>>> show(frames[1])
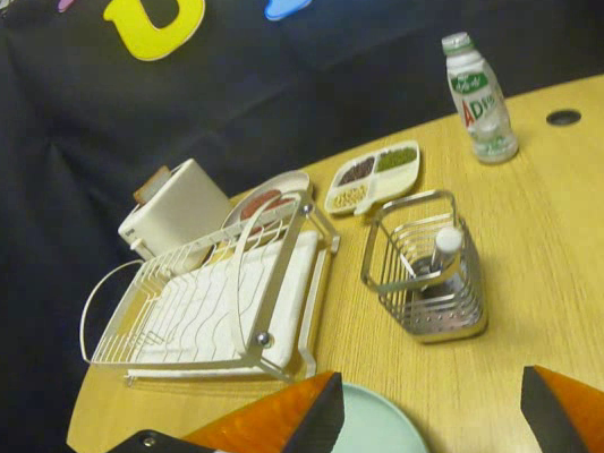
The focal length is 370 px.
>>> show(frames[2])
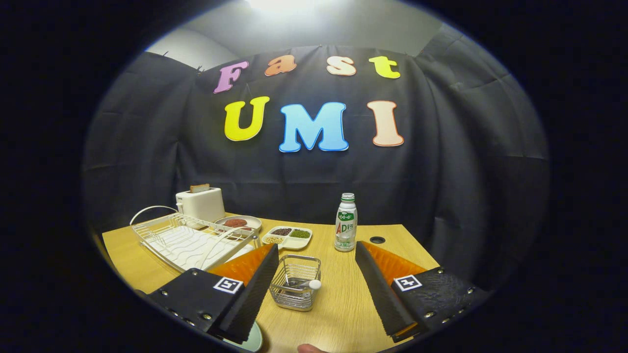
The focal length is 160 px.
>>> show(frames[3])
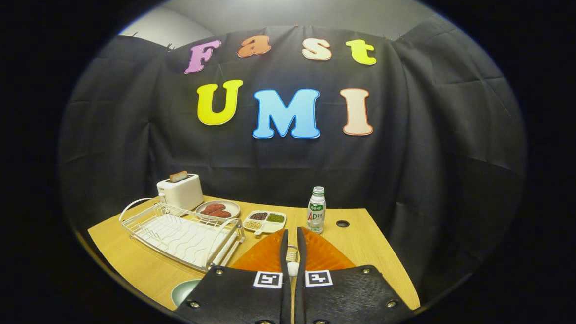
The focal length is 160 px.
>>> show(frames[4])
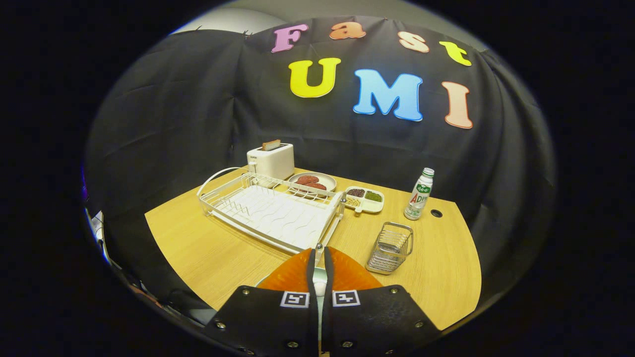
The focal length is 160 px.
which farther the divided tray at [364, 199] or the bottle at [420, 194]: divided tray
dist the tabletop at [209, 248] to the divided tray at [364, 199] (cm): 54.7
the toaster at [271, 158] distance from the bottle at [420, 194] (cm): 54.9
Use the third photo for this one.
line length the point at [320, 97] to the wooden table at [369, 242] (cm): 78.5
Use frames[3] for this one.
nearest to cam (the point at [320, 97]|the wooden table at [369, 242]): wooden table at [369, 242]
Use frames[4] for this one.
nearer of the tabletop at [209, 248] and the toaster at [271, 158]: tabletop
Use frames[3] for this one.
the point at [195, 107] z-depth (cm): 79.1
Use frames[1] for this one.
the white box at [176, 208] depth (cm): 68.7
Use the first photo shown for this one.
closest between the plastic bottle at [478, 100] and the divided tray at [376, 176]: plastic bottle
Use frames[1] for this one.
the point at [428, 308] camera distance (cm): 27.2
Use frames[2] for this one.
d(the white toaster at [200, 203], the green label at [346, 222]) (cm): 55.7
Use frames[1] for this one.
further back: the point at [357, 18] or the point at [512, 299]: point at [357, 18]
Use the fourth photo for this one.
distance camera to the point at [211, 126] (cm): 74.9
